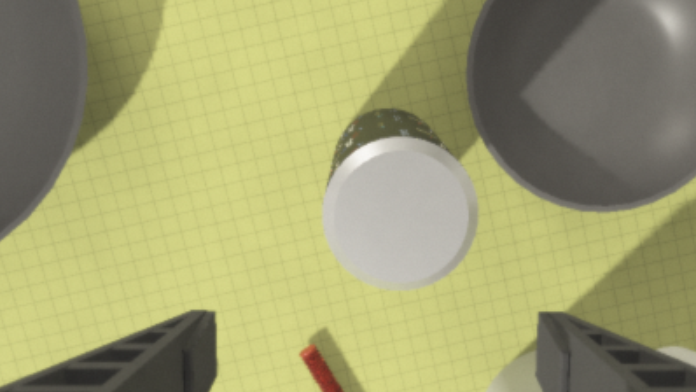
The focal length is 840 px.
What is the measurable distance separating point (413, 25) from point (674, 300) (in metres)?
0.192

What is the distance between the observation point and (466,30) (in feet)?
1.314

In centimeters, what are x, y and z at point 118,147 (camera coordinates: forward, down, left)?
(41.3, -2.3, 11.1)

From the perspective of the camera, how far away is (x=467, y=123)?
408 millimetres

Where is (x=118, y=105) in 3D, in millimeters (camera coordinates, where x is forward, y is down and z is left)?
(409, -43, 110)

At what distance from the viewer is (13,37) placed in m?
0.399

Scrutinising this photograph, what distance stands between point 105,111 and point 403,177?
0.191 m

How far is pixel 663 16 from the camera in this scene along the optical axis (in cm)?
39.0

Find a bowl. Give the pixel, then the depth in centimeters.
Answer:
(607,69), 39.9 centimeters

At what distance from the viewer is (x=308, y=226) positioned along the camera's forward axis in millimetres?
419

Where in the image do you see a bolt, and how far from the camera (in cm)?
(331, 389), 42.1 cm

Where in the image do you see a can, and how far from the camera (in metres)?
[397,202], 0.280 metres

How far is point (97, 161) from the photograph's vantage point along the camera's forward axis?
1.359 feet

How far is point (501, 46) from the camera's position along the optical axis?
0.390m

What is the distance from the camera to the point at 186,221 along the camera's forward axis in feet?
1.375
